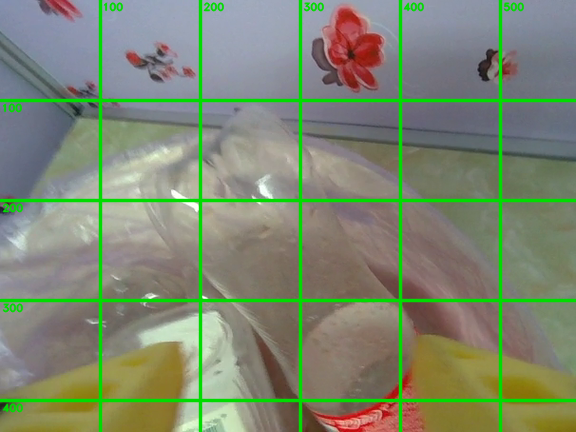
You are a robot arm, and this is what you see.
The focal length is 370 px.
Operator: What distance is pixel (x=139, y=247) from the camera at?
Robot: ~0.224 m
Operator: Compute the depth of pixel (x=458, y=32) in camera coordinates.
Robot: ~0.358 m
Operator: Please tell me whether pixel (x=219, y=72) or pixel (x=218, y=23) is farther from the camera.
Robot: pixel (x=219, y=72)
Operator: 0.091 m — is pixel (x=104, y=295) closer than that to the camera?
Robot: no
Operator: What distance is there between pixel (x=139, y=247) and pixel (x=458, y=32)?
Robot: ~0.353 m
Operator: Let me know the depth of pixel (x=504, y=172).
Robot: ~0.426 m
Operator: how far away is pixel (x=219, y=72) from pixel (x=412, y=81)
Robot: ~0.271 m
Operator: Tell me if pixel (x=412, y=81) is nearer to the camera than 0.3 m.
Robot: no
